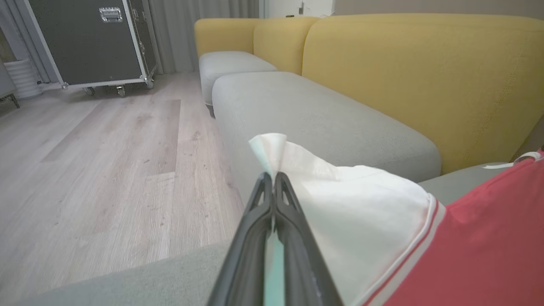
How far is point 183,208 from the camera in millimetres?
824

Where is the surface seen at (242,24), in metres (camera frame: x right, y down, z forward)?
(-0.305, -1.478, 2.207)

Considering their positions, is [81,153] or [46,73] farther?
[46,73]

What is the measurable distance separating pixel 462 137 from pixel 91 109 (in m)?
2.407

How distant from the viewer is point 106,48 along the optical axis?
1731 mm

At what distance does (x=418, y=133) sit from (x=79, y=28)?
244.8 cm

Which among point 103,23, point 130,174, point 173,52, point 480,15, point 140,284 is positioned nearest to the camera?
point 140,284

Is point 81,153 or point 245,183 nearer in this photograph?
point 245,183

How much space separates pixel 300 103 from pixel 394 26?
45.5 cm

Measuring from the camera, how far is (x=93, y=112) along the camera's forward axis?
1641mm

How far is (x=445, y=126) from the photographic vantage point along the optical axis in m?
0.615

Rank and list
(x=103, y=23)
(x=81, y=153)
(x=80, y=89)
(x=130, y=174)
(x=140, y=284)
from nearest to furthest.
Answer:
1. (x=140, y=284)
2. (x=130, y=174)
3. (x=81, y=153)
4. (x=103, y=23)
5. (x=80, y=89)

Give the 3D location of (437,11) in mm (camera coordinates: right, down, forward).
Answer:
(715, -646, 847)

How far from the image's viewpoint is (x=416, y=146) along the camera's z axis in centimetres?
57.0

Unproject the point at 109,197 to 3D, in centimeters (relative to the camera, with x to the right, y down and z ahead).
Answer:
(-68.4, 15.1, 85.8)

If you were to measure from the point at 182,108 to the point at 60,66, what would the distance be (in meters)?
1.121

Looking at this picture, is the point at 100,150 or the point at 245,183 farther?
the point at 100,150

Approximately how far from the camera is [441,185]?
40.7cm

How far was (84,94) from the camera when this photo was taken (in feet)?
6.748

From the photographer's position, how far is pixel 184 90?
2175 millimetres

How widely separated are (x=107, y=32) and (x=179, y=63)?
1.278 meters

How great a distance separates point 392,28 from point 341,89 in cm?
33.5

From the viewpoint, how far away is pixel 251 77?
1.143m
